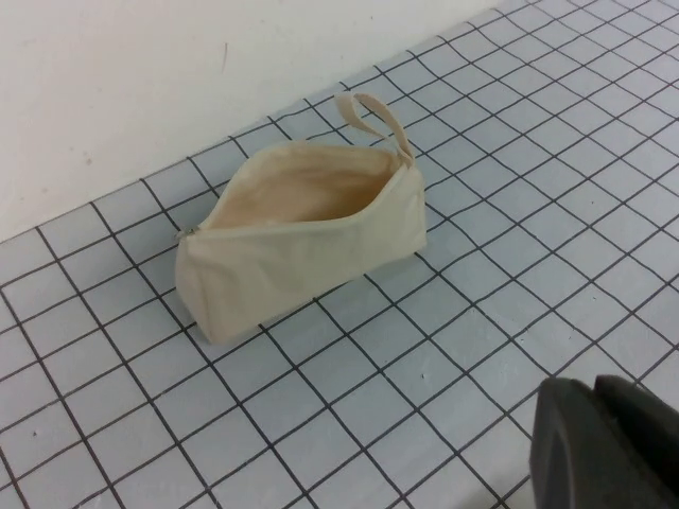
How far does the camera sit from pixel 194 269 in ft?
1.446

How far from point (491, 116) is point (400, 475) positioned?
420 millimetres

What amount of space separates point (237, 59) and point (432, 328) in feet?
0.999

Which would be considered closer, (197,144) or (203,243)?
(203,243)

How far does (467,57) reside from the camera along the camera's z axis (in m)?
0.768

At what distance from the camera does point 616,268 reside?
1.825 ft

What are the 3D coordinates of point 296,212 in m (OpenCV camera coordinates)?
(-0.031, -0.040, 0.510)

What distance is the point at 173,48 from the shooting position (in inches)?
21.27

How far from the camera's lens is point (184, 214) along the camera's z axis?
1.914ft

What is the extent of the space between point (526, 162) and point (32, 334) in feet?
1.568

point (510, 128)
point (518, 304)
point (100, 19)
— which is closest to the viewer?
point (100, 19)

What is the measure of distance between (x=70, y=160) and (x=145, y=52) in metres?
0.112

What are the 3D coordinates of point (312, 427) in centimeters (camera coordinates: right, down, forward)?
(-1.6, 11.7, 45.4)

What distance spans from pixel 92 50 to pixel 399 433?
1.206 ft

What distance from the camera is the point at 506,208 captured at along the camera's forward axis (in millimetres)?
604

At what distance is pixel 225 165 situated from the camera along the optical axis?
627 mm

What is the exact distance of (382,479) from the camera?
0.430 meters

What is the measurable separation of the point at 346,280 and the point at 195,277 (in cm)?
12.1

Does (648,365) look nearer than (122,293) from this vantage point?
Yes

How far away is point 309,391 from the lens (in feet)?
1.546

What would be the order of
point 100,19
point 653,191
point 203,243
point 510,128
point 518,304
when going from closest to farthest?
1. point 203,243
2. point 100,19
3. point 518,304
4. point 653,191
5. point 510,128

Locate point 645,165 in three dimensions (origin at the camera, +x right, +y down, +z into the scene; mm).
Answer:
(310, -97, 646)

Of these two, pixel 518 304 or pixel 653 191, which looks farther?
pixel 653 191
